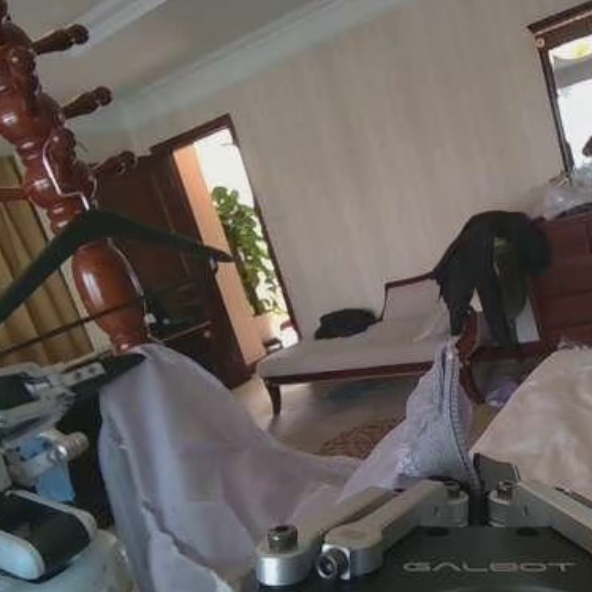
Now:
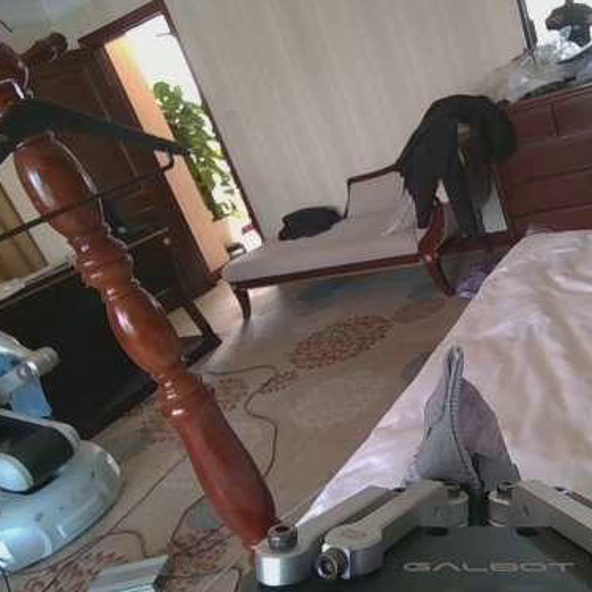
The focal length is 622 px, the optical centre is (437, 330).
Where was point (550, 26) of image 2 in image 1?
[587, 150]
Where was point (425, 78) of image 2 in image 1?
[465, 193]
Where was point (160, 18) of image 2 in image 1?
[225, 131]
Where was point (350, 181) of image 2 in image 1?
[388, 285]
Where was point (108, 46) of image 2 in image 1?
[176, 154]
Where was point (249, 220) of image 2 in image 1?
[288, 317]
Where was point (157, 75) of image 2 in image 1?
[217, 180]
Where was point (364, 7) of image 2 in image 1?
[412, 128]
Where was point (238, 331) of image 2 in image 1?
[267, 426]
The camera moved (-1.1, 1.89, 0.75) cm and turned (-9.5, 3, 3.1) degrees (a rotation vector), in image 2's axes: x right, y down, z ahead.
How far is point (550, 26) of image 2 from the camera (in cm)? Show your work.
Same point in image 1: (587, 150)
Lens distortion: small
With the camera's turn undone = (587, 150) rotated by (9.5, -3, -3.1) degrees = (548, 27)
Parallax in x = 548 - 550 = -2 px, too small to triangulate
Depth by eye ≈ 327.5 cm
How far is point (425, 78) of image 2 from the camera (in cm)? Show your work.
Same point in image 1: (465, 193)
Lens distortion: small
With the camera's turn undone = (465, 193) rotated by (9.5, -3, -3.1) degrees = (422, 79)
Parallax in x = 422 - 425 = -3 px, too small to triangulate
Depth by eye ≈ 373.4 cm
